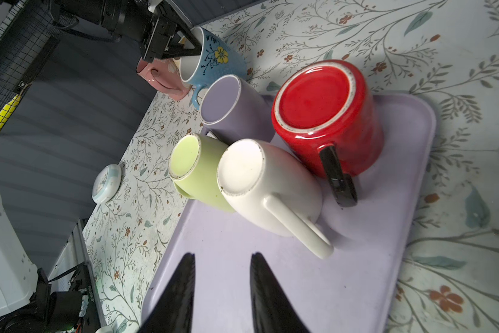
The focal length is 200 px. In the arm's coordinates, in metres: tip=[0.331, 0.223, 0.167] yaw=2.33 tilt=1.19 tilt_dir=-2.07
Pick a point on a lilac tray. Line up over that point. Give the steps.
Lilac tray: at (339, 290)
Where the gripper would land: (318, 281)
Gap right in the image ≈ 0.016 m
Gap up in the image ≈ -0.007 m
Image right, in the arm's axes = (cos(yaw), sin(yaw)) = (cos(2.33), sin(2.33)) = (-0.688, 0.725)
Image up, in the arm's axes = (-sin(yaw), cos(yaw)) = (-0.725, -0.688)
Move = gap right × image right + gap up × image up = 0.016 × (-0.688, 0.725) + (-0.007) × (-0.725, -0.688) = (-0.006, 0.016) m
New position = tip + move = (0.331, 0.223) + (-0.006, 0.016) = (0.325, 0.239) m
Distance to move = √((-0.006)² + 0.016²) = 0.017 m
Already lined up (within 0.02 m)? 0.017 < 0.02, so yes
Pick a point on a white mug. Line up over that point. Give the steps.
White mug: at (270, 188)
Where the gripper would land: (318, 281)
Gap right in the image ≈ 0.003 m
Gap up in the image ≈ 0.056 m
Image right, in the arm's axes = (cos(yaw), sin(yaw)) = (cos(2.33), sin(2.33)) = (-0.688, 0.725)
Image up, in the arm's axes = (-sin(yaw), cos(yaw)) = (-0.725, -0.688)
Move = gap right × image right + gap up × image up = 0.003 × (-0.688, 0.725) + 0.056 × (-0.725, -0.688) = (-0.043, -0.036) m
New position = tip + move = (0.331, 0.223) + (-0.043, -0.036) = (0.288, 0.187) m
Distance to move = √((-0.043)² + (-0.036)²) = 0.056 m
Already lined up (within 0.02 m)? 0.056 ≥ 0.02, so no
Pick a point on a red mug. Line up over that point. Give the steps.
Red mug: at (324, 117)
Where the gripper would land: (318, 281)
Gap right in the image ≈ 0.058 m
Gap up in the image ≈ 0.101 m
Image right, in the arm's axes = (cos(yaw), sin(yaw)) = (cos(2.33), sin(2.33)) = (-0.688, 0.725)
Image up, in the arm's axes = (-sin(yaw), cos(yaw)) = (-0.725, -0.688)
Move = gap right × image right + gap up × image up = 0.058 × (-0.688, 0.725) + 0.101 × (-0.725, -0.688) = (-0.113, -0.027) m
New position = tip + move = (0.331, 0.223) + (-0.113, -0.027) = (0.218, 0.196) m
Distance to move = √((-0.113)² + (-0.027)²) = 0.116 m
Already lined up (within 0.02 m)? 0.116 ≥ 0.02, so no
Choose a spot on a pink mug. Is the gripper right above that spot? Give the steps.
Pink mug: at (159, 73)
Where the gripper would land: (318, 281)
Gap right in the image ≈ -0.220 m
Gap up in the image ≈ 0.387 m
Image right, in the arm's axes = (cos(yaw), sin(yaw)) = (cos(2.33), sin(2.33)) = (-0.688, 0.725)
Image up, in the arm's axes = (-sin(yaw), cos(yaw)) = (-0.725, -0.688)
Move = gap right × image right + gap up × image up = -0.220 × (-0.688, 0.725) + 0.387 × (-0.725, -0.688) = (-0.129, -0.426) m
New position = tip + move = (0.331, 0.223) + (-0.129, -0.426) = (0.202, -0.203) m
Distance to move = √((-0.129)² + (-0.426)²) = 0.445 m
Lined up (within 0.02 m)? 0.445 ≥ 0.02, so no
